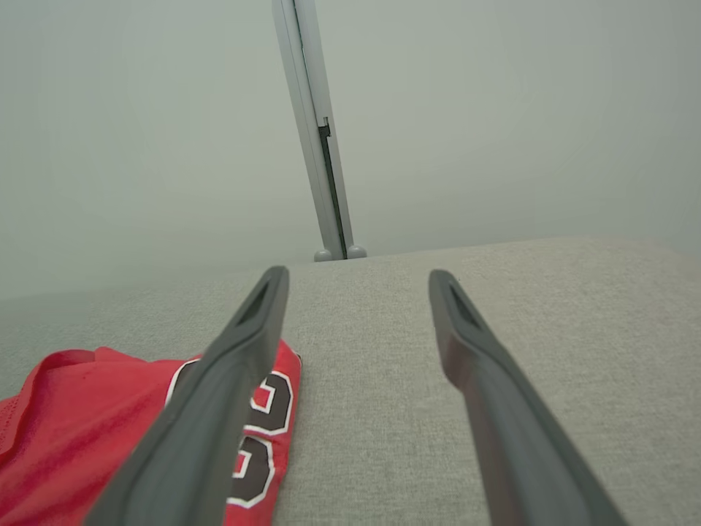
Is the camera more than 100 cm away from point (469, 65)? No
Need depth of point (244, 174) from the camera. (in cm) 69.8 cm
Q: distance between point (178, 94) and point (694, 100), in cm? 88.1 cm
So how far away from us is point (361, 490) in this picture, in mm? 194 mm
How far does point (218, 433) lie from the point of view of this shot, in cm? 6.3 cm
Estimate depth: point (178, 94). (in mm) 639 mm
